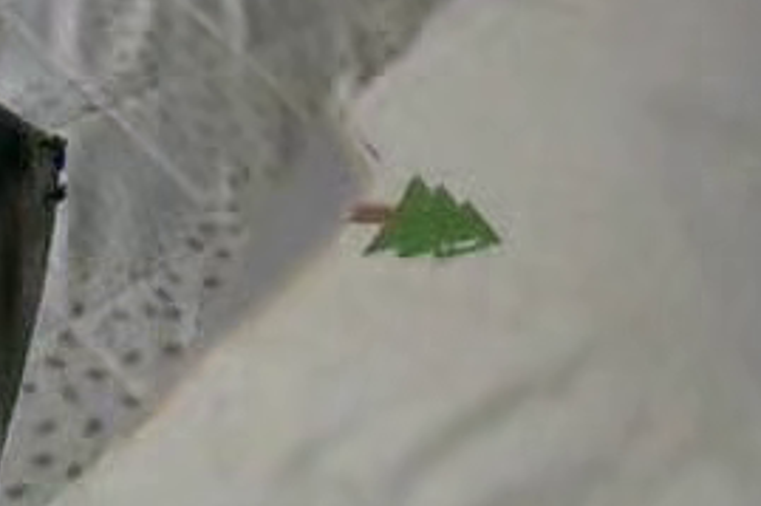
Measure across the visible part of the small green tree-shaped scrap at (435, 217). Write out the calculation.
Actual span ≈ 5.2 cm
Endpoints: (349, 217), (488, 217)
Span in the image = 488 − 349 = 139 px
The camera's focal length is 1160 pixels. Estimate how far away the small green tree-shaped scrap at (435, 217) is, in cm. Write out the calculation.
Distance = focal length × actual span / span in the image = 1160 × 5.2 / 139 = 43.4 cm
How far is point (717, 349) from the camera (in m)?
0.378
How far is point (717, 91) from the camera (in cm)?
47.0
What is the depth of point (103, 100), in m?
0.601
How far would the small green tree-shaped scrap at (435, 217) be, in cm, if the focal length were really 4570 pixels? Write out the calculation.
Distance = focal length × actual span / span in the image = 4570 × 5.2 / 139 = 171.0 cm
